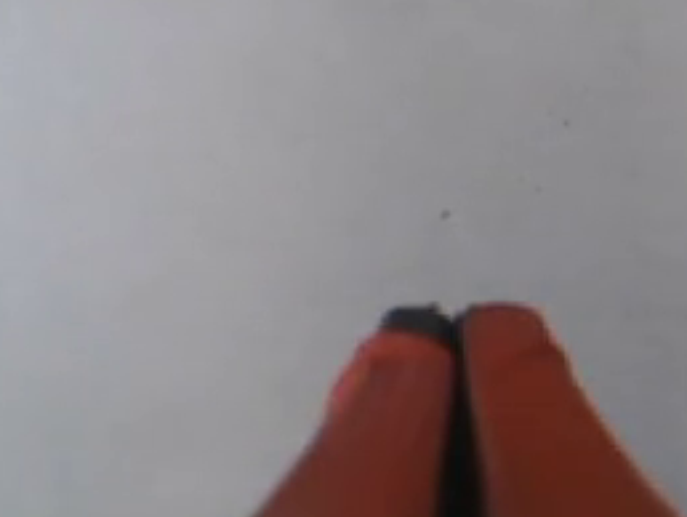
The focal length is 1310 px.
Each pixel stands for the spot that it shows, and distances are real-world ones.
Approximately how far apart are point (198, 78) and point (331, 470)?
0.19m

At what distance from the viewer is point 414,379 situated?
0.336 feet

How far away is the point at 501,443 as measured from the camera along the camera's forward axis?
0.09 m

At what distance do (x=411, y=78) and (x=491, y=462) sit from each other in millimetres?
167

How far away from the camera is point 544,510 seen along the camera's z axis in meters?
0.09

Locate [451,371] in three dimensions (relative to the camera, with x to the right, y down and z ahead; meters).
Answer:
(0.008, 0.009, 0.104)

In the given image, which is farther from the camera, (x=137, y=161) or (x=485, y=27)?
(x=137, y=161)

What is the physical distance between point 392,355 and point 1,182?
195 mm

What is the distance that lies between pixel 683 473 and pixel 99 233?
125 mm

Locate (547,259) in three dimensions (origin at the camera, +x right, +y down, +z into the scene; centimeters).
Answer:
(3.8, 0.0, 24.8)

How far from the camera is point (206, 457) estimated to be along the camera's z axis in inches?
10.87

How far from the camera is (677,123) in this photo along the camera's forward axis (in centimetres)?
23.7

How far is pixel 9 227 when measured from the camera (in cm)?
28.6

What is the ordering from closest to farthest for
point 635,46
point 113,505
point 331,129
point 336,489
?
point 336,489, point 635,46, point 331,129, point 113,505

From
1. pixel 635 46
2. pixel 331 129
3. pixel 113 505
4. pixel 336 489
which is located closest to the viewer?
pixel 336 489

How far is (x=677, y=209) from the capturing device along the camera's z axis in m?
0.24

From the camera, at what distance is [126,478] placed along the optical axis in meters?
0.28

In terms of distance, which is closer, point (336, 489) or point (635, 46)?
point (336, 489)

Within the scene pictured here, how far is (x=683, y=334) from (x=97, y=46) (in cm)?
13.1

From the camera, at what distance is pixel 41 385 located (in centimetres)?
28.7

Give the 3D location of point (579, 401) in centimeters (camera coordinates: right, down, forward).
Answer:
(1.8, 1.1, 10.1)

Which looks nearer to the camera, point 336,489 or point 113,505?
point 336,489

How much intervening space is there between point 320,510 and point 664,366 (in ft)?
0.56
